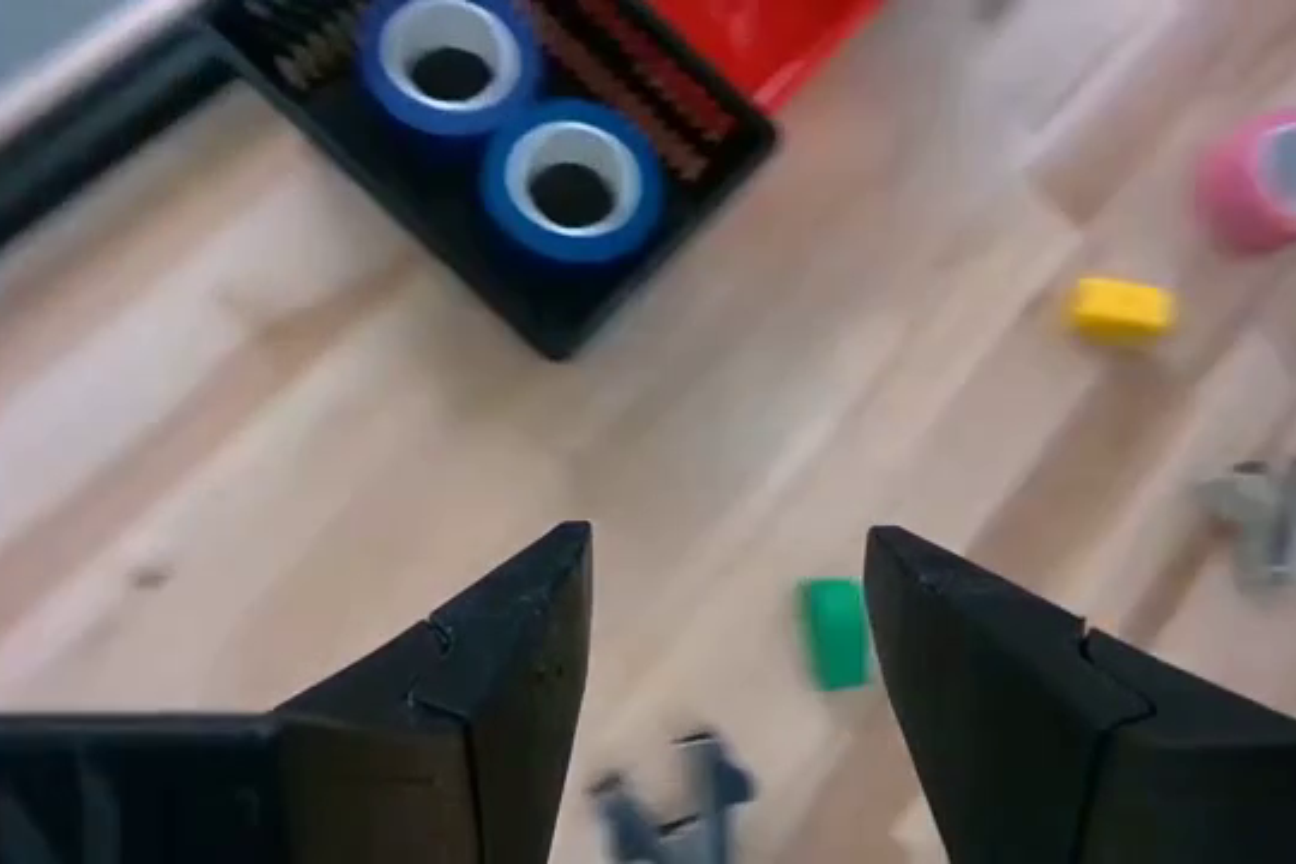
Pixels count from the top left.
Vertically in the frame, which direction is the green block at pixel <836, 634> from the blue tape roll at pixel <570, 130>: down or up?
down
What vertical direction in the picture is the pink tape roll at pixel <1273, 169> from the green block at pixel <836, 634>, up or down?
up
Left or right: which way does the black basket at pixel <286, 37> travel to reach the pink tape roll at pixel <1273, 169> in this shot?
right
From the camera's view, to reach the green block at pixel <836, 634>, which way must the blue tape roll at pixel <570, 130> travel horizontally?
right
